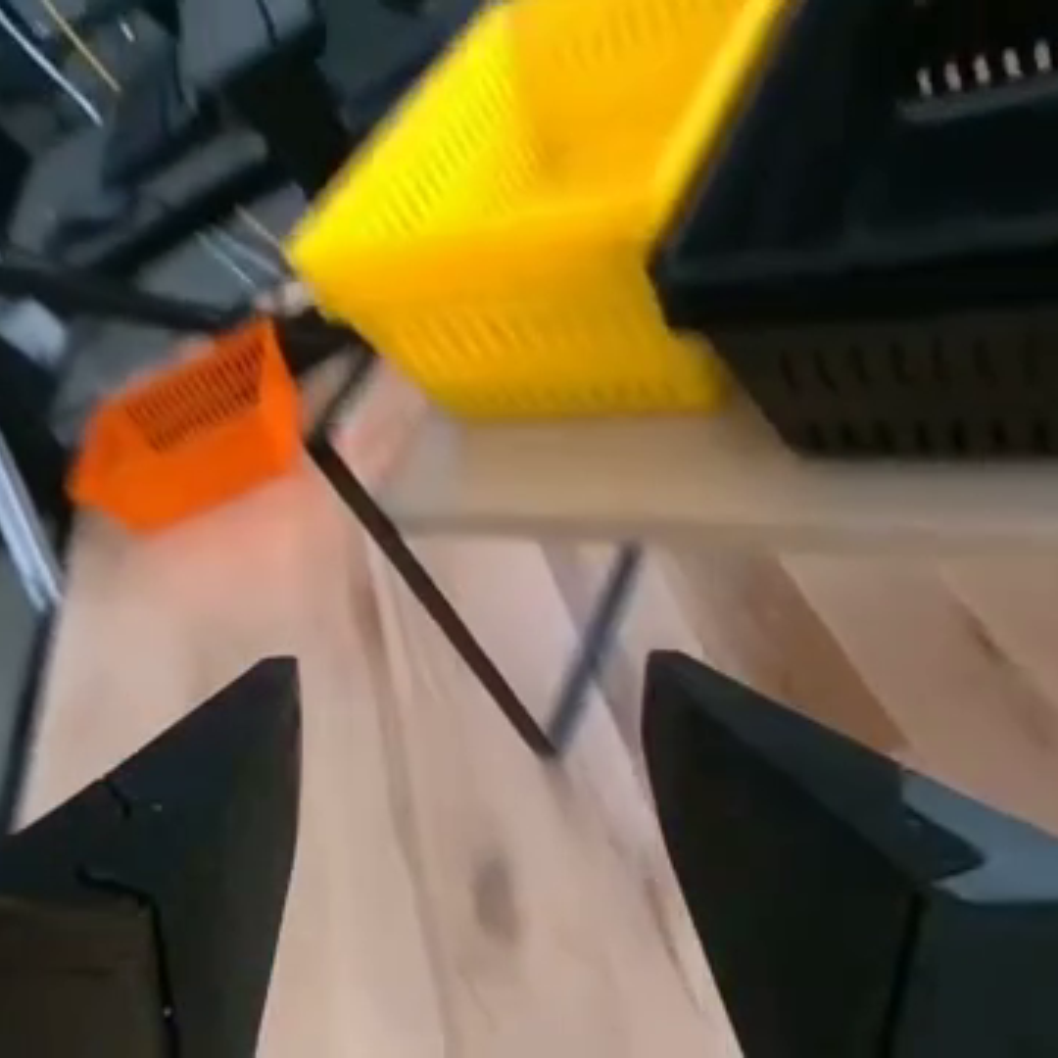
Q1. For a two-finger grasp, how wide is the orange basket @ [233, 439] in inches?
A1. ~6.7in

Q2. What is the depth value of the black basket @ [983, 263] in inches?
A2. ~6.0in

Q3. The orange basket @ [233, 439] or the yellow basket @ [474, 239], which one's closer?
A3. the yellow basket

